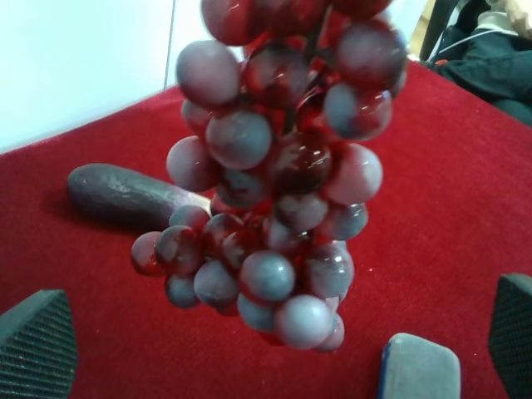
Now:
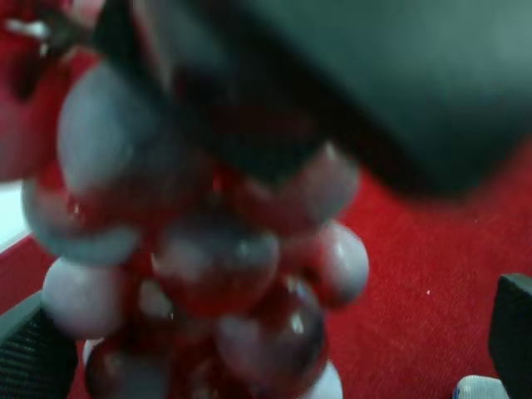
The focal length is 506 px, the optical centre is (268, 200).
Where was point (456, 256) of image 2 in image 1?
[398, 247]
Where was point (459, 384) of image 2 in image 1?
[391, 339]
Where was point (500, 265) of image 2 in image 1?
[433, 261]
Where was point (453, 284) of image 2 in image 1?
[393, 267]
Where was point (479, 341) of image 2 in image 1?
[409, 314]
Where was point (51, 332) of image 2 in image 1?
on the gripper
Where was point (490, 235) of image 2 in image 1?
[427, 237]
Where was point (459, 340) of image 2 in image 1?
[392, 310]
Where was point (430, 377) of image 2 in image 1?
[365, 334]
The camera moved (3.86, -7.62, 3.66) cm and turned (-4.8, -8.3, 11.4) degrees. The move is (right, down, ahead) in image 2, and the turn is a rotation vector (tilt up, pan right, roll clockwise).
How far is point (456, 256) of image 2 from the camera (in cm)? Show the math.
In image 1: (398, 247)
Lens distortion: small
With the camera's turn undone = (398, 247) rotated by (4.8, 8.3, -11.4) degrees = (482, 171)
Shift in y = 171 - 256 = -85 px
Pixels from centre = 171 - 200 = -29 px
Depth = (focal length * move down - pixels from centre * move ahead) / shift = (506 * (-7.62) - (-29) * 3.66) / (-85) = (-3855.72 - (-106.14)) / (-85) = -3749.58 / (-85) = 44.1 cm
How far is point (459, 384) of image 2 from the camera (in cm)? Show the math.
In image 1: (391, 339)
Lens distortion: small
With the camera's turn undone = (391, 339) rotated by (4.8, 8.3, -11.4) degrees = (491, 265)
Shift in y = 265 - 384 = -119 px
Pixels from centre = 265 - 200 = 65 px
Depth = (focal length * move down - pixels from centre * move ahead) / shift = (506 * (-7.62) - 65 * 3.66) / (-119) = (-3855.72 - 237.9) / (-119) = -4093.62 / (-119) = 34.4 cm
